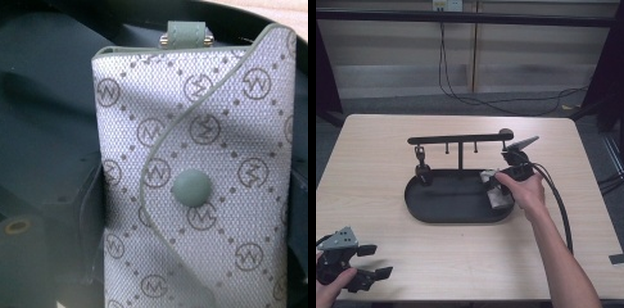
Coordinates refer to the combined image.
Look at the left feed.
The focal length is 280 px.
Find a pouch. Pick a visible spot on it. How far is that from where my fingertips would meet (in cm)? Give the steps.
Where the fingertips would meet: pixel (186, 169), depth ≈ 11.2 cm
Pouch: pixel (194, 167), depth ≈ 7.7 cm
Forward = object depth - fingertip depth = 7.7 - 11.2 = -3.5 cm
Right of the fingertips ≈ 0.0 cm
Down from the fingertips ≈ -0.3 cm
Straight-line distance = √(forward² + right² + down²) = √((-3.5)² + 0.0² + (-0.3)²) = 3.5 cm
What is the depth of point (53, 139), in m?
0.180
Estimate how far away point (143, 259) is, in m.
0.083
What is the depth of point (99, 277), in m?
0.157
